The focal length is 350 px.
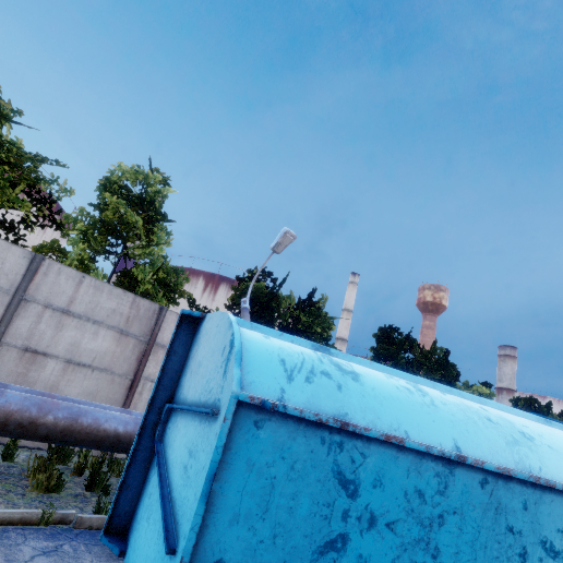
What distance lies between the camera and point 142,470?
408 cm

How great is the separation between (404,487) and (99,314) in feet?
23.8

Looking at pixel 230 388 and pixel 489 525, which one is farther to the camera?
pixel 489 525

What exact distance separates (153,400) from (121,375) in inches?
173

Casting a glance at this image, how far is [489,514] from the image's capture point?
3039 millimetres

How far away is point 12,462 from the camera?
5.72 meters

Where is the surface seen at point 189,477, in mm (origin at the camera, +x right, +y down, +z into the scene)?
(-745, 1587, 2710)

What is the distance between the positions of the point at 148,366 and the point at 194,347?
5.01 meters

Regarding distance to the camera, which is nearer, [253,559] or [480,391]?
[253,559]

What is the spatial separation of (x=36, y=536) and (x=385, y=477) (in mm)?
3866

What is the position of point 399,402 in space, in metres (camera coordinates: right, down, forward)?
(1.12, 1.16, 3.28)

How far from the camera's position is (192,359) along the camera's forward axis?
4136 mm

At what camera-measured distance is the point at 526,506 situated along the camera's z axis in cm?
316

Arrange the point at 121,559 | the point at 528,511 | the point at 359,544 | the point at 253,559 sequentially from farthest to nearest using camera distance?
1. the point at 121,559
2. the point at 528,511
3. the point at 359,544
4. the point at 253,559

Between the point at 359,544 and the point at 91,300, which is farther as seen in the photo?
the point at 91,300

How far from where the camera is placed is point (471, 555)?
2918 mm

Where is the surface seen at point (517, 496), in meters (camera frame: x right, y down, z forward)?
(2.16, 1.99, 3.15)

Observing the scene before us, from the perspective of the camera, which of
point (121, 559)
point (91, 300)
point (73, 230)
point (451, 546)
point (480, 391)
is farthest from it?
point (480, 391)

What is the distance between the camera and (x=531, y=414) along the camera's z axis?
186 inches

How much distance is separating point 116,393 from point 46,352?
1740 mm

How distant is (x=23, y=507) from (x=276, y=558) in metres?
3.79

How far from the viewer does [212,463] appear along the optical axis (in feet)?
7.99

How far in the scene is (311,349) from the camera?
13.1 feet
